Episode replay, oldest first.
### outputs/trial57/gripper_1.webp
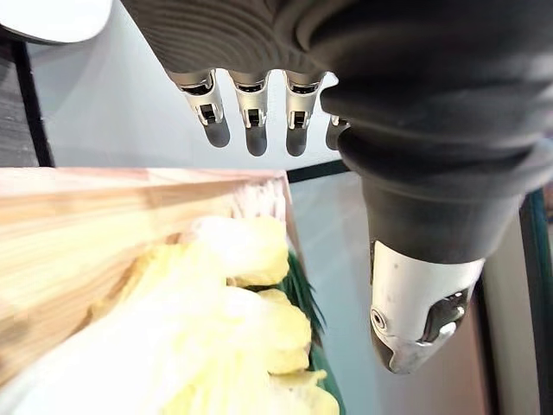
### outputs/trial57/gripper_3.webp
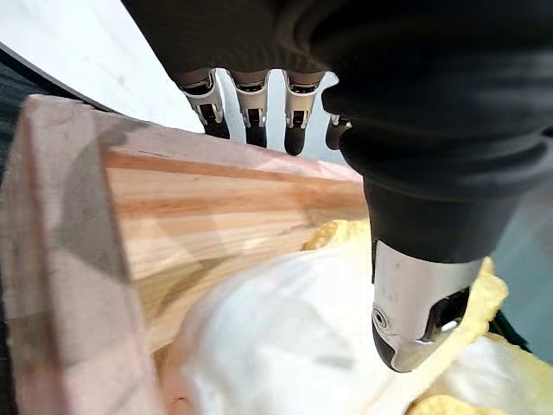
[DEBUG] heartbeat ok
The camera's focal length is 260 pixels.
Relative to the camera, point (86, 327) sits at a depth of 7 centimeters.
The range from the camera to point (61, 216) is 7 centimeters.
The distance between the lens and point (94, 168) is 7 centimeters.
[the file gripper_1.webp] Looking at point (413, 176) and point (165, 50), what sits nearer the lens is point (413, 176).
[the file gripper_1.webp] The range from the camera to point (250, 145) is 19 centimeters.
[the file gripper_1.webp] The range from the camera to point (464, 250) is 7 centimeters.
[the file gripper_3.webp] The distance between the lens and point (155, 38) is 8 centimeters.
